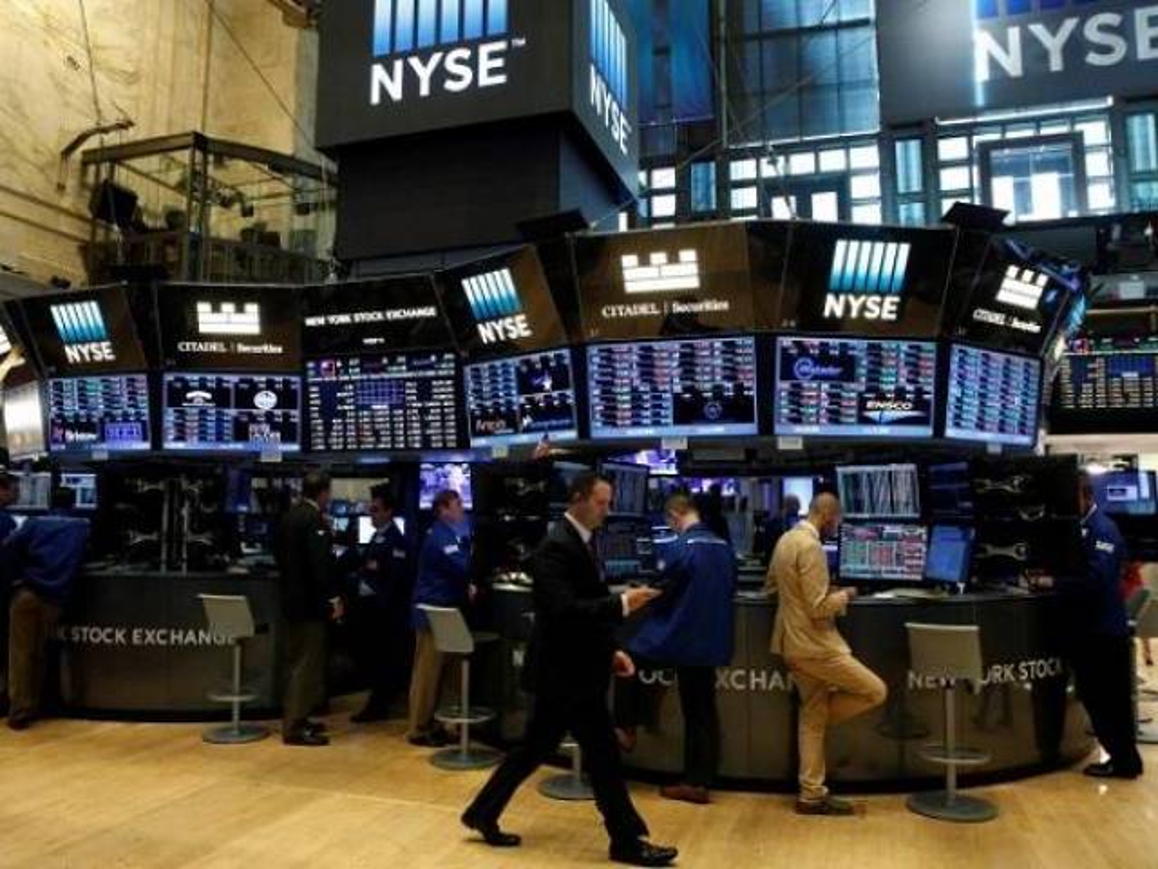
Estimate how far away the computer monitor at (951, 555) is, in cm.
526.2
